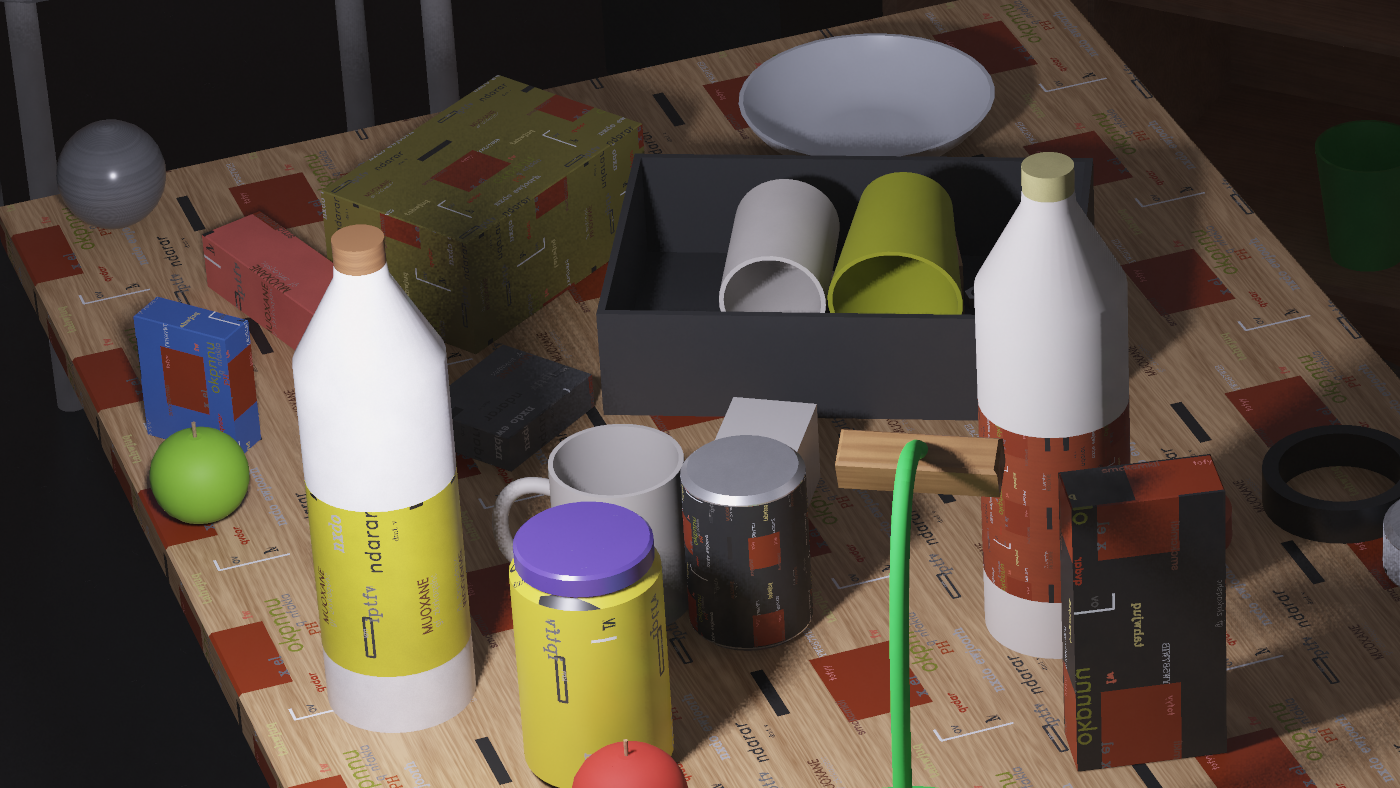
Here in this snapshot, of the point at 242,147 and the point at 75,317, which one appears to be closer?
the point at 75,317

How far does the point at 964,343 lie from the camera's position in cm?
364.4

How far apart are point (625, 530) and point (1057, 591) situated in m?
0.277

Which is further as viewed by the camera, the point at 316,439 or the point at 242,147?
the point at 242,147

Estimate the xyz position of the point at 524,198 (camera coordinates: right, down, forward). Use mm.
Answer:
(-113, -126, 3769)

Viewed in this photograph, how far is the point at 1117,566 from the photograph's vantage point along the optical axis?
129.17 inches

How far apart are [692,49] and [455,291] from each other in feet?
6.153

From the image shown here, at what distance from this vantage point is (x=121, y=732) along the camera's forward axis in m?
5.008

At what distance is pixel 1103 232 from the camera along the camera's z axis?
3.859 metres

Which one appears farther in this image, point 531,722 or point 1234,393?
point 1234,393

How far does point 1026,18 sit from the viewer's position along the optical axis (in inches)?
161.89

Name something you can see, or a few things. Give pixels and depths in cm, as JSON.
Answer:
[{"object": "can", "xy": [747, 542], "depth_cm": 342.7}, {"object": "bowl", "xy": [867, 97], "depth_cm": 401.7}]

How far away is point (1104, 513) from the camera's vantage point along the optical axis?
326.1 centimetres

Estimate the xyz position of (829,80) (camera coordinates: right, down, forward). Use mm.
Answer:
(89, -216, 4022)

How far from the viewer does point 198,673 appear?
5.077 m

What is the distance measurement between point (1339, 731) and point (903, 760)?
30.4cm

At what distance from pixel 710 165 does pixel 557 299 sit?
0.436ft

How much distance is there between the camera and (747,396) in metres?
3.683
